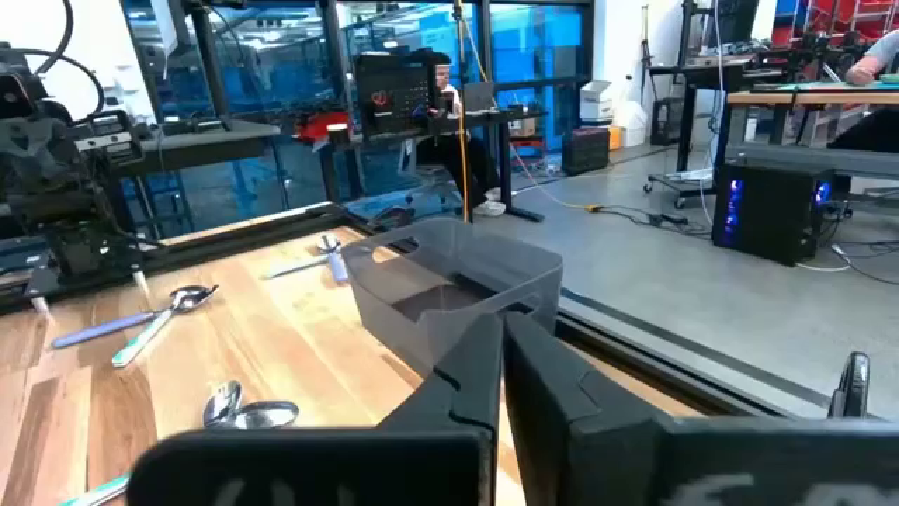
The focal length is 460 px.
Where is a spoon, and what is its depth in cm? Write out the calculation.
Position in the image: (188, 295)
Opposite edges: (114, 357), (201, 286)
Apparent size = √((201 − 114)² + (357 − 286)²) = 112 px
True size ≈ 13.1 cm
Depth = focal length × true size ÷ apparent size = 460 × 13.1 ÷ 112 = 53.8 cm
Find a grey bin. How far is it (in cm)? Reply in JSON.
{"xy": [472, 273], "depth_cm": 50.5}
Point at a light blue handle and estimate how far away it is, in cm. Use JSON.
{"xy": [132, 321], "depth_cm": 51.8}
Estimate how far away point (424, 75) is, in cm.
246.7
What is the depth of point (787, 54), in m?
2.752
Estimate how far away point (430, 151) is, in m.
3.405
